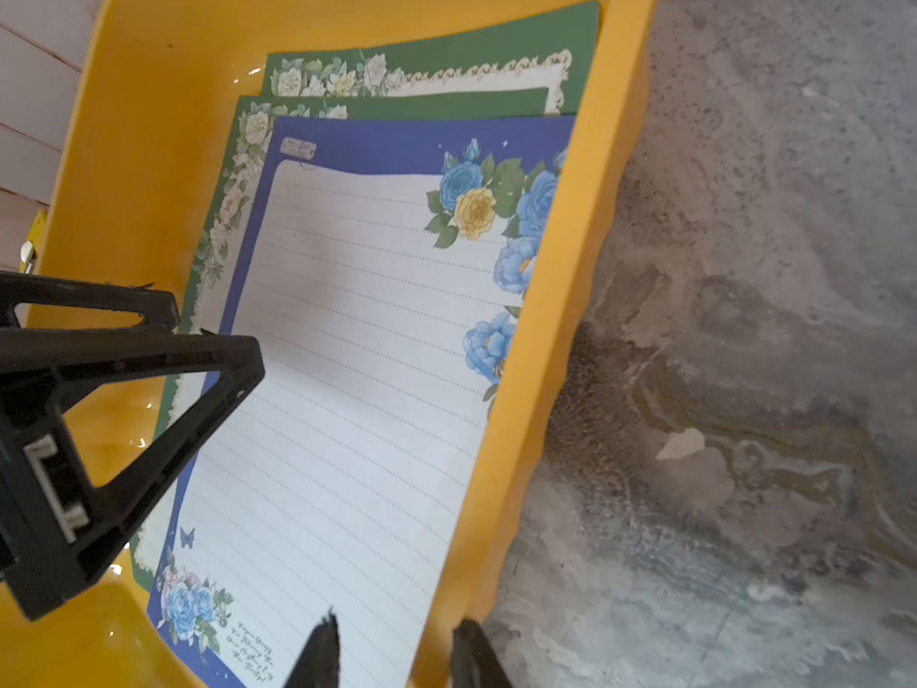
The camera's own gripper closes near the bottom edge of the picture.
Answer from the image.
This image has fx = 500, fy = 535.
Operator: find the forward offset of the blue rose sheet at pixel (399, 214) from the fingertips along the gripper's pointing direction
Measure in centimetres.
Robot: I'd say 13.5 cm.
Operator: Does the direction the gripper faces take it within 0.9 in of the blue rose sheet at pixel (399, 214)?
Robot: no
